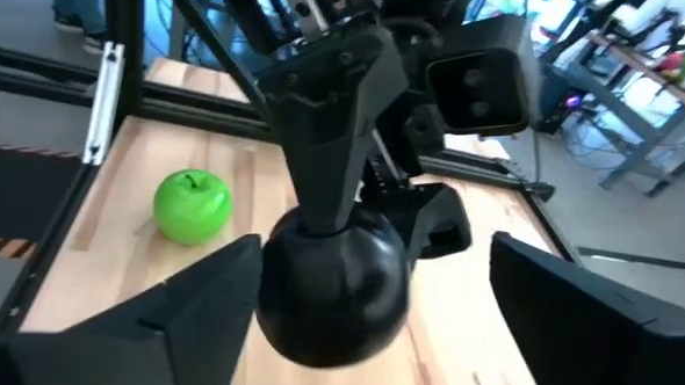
Input: Which one is closer to the lens, the point at (388, 306) or the point at (592, 196), in this image?
Output: the point at (388, 306)
Input: Distance of the point at (667, 283) from the lens?
Output: ~2472 millimetres
Input: For the point at (231, 309) and the point at (631, 53), whose distance to the camera is larger?
Output: the point at (631, 53)
Input: Give me the depth of the point at (272, 145).
Output: ~624 millimetres
Input: At what distance from the camera does the point at (12, 268) appear?
Output: ~360 millimetres
